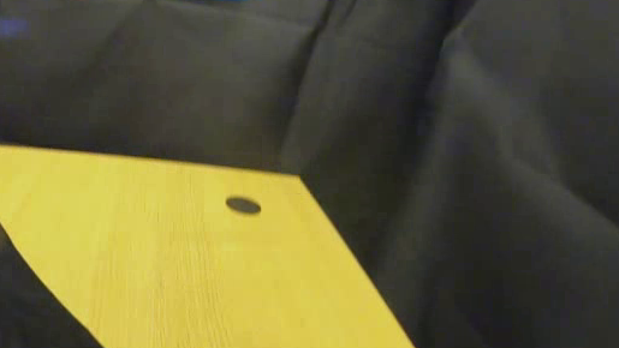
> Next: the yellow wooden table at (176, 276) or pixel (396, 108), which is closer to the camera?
The yellow wooden table at (176, 276)
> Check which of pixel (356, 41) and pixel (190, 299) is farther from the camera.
Pixel (356, 41)
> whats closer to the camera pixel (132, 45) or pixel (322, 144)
Pixel (132, 45)
